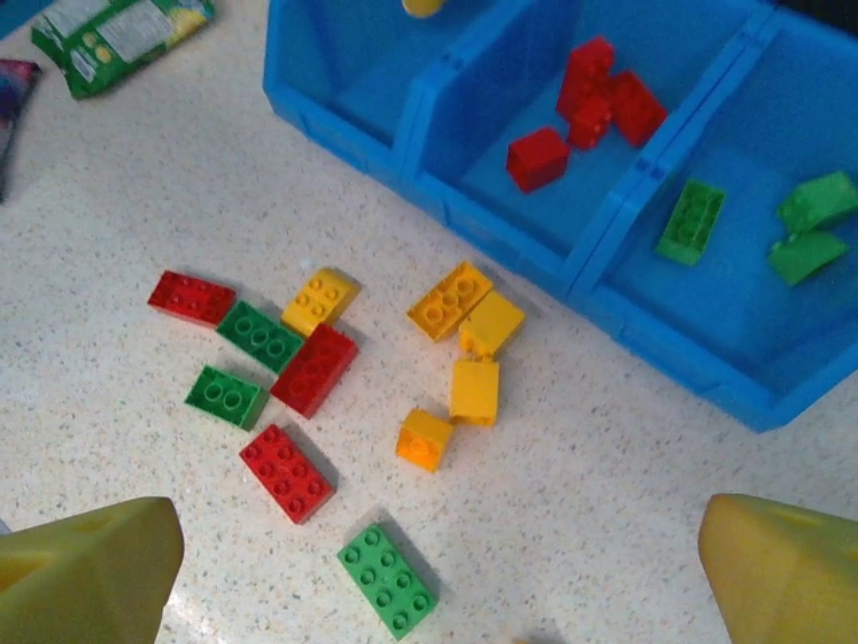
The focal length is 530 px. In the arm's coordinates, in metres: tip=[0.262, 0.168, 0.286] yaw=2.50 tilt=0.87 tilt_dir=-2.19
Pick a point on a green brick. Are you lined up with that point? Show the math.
Green brick: at (400, 597)
Going straight down, the gripper lands at: (454, 545)
Error right in the picture ≈ -0.034 m
Error up in the picture ≈ -0.030 m
Picture right, in the arm's axes = (cos(yaw), sin(yaw)) = (cos(2.50), sin(2.50)) = (-0.801, 0.598)
Picture up, in the arm's axes = (-sin(yaw), cos(yaw)) = (-0.598, -0.801)
Move = error right × picture right + error up × picture up = -0.034 × (-0.801, 0.598) + (-0.030) × (-0.598, -0.801) = (0.045, 0.004) m
New position = tip + move = (0.262, 0.168) + (0.045, 0.004) = (0.307, 0.172) m
Distance to move = √(0.045² + 0.004²) = 0.045 m
Lined up (within 0.02 m)? 0.045 ≥ 0.02, so no
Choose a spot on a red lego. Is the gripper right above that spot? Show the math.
Red lego: at (272, 455)
Going straight down, the gripper lands at: (454, 545)
Error right in the picture ≈ -0.122 m
Error up in the picture ≈ 0.058 m
Picture right, in the arm's axes = (cos(yaw), sin(yaw)) = (cos(2.50), sin(2.50)) = (-0.801, 0.598)
Picture up, in the arm's axes = (-sin(yaw), cos(yaw)) = (-0.598, -0.801)
Move = error right × picture right + error up × picture up = -0.122 × (-0.801, 0.598) + 0.058 × (-0.598, -0.801) = (0.063, -0.119) m
New position = tip + move = (0.262, 0.168) + (0.063, -0.119) = (0.325, 0.049) m
Distance to move = √(0.063² + (-0.119)²) = 0.135 m
Lined up (within 0.02 m)? 0.135 ≥ 0.02, so no
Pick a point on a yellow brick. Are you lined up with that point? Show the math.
Yellow brick: at (443, 309)
Going straight down, the gripper lands at: (454, 545)
Error right in the picture ≈ -0.003 m
Error up in the picture ≈ 0.163 m
Picture right, in the arm's axes = (cos(yaw), sin(yaw)) = (cos(2.50), sin(2.50)) = (-0.801, 0.598)
Picture up, in the arm's axes = (-sin(yaw), cos(yaw)) = (-0.598, -0.801)
Move = error right × picture right + error up × picture up = -0.003 × (-0.801, 0.598) + 0.163 × (-0.598, -0.801) = (-0.095, -0.132) m
New position = tip + move = (0.262, 0.168) + (-0.095, -0.132) = (0.167, 0.036) m
Distance to move = √((-0.095)² + (-0.132)²) = 0.163 m
Lined up (within 0.02 m)? 0.163 ≥ 0.02, so no
